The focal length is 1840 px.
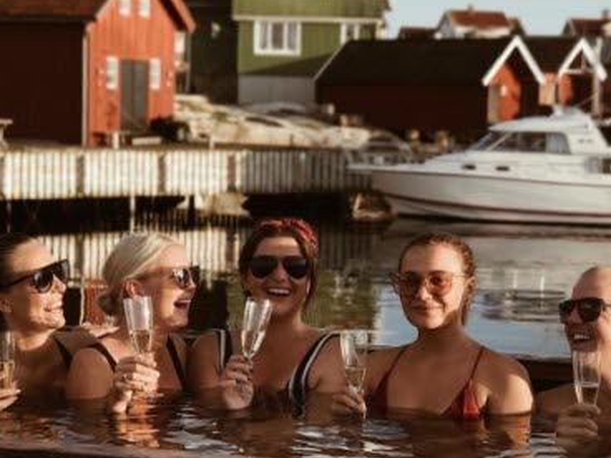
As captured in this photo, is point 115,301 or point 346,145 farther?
point 346,145

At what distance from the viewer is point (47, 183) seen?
45156 millimetres

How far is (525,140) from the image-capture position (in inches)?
1925

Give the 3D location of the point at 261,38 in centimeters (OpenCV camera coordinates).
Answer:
(-190, -820, 7955)

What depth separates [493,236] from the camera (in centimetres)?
4801

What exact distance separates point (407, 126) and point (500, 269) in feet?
101

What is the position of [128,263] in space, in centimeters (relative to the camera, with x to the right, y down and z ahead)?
(-78, 15, 811)

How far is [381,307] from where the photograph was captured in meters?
32.1

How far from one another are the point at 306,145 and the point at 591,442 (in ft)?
175

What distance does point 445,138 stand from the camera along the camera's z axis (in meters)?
63.2

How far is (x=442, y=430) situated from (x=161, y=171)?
40.1 metres

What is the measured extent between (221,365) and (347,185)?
44.1 metres

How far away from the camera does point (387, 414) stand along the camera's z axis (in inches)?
324

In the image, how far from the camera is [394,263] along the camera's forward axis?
41174 mm

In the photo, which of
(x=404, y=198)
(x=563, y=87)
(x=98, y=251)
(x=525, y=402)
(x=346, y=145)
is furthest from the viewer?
(x=563, y=87)

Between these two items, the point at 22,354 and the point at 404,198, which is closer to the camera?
the point at 22,354

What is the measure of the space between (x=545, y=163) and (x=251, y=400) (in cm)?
4155

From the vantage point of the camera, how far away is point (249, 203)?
5337cm

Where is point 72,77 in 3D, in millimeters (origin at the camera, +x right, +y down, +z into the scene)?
(-6582, -4289, 52233)

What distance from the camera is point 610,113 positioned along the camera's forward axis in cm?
7797

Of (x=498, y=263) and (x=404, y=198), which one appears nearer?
(x=498, y=263)

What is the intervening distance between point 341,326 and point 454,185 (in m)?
21.6

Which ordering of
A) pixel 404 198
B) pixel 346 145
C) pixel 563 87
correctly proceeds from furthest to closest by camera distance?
1. pixel 563 87
2. pixel 346 145
3. pixel 404 198
